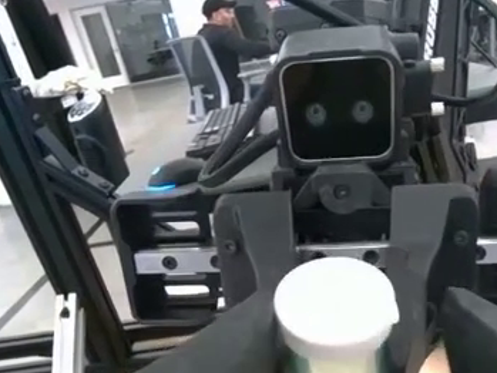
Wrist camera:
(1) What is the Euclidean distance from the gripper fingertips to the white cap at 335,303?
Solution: roughly 0.5in
